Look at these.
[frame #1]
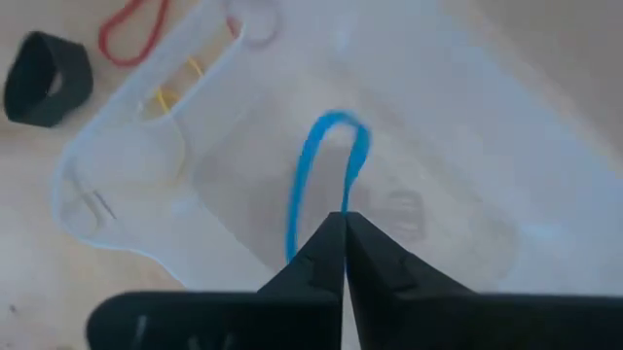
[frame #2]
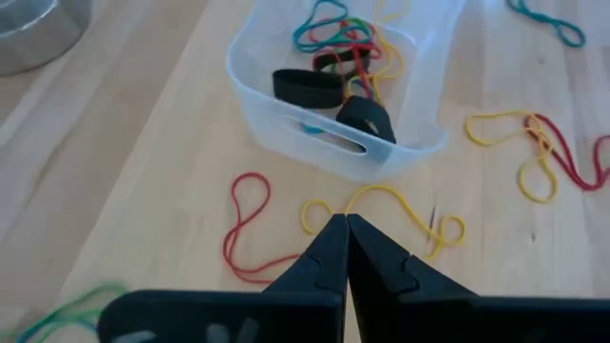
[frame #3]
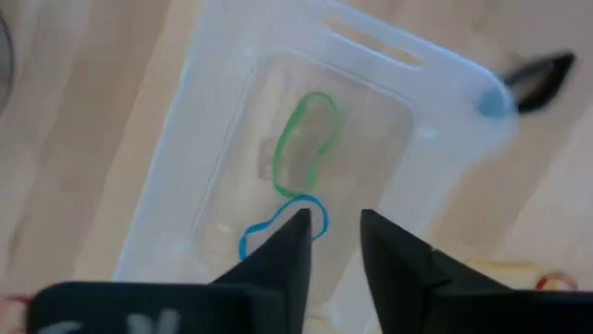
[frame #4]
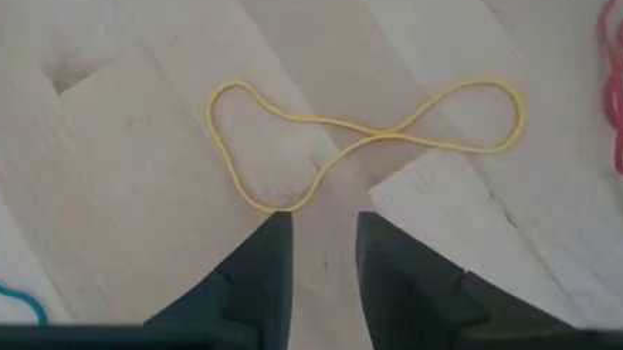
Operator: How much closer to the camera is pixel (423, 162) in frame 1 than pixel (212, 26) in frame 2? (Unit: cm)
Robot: 11.9
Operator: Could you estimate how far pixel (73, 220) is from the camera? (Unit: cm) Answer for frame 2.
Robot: 21.1
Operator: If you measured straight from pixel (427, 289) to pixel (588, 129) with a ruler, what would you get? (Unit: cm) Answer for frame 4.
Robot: 17.6
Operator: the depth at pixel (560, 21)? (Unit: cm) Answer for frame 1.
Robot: 16.2
